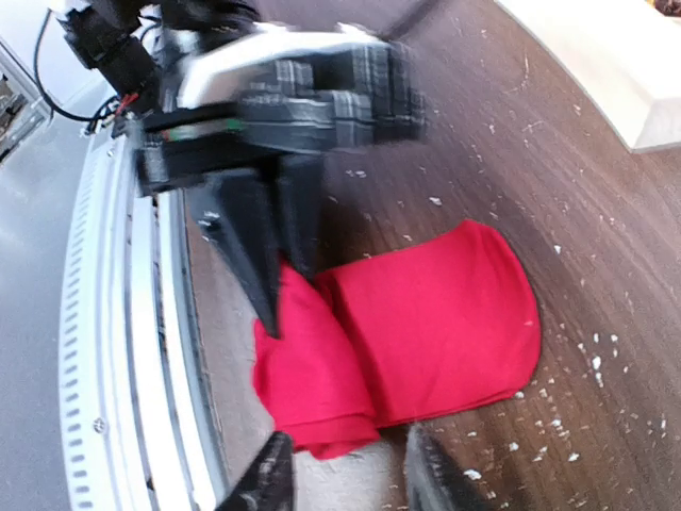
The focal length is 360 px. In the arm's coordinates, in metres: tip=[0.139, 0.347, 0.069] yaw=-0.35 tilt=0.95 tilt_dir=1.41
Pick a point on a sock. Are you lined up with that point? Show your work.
Sock: at (426, 319)
Where the gripper would land if lowered vertically: (377, 444)
Offset right in the image ≈ 0.022 m
Offset up in the image ≈ 0.055 m
Image right, in the arm's axes = (cos(yaw), sin(yaw)) = (cos(-0.35), sin(-0.35)) = (0.939, -0.343)
Image up, in the arm's axes = (-sin(yaw), cos(yaw)) = (0.343, 0.939)
Move = offset right × image right + offset up × image up = 0.022 × (0.939, -0.343) + 0.055 × (0.343, 0.939) = (0.040, 0.044) m
New position = tip + move = (0.139, 0.347) + (0.040, 0.044) = (0.179, 0.391) m
Length of the move = √(0.040² + 0.044²) = 0.059 m
Lined up (within 0.02 m)? 0.059 ≥ 0.02, so no
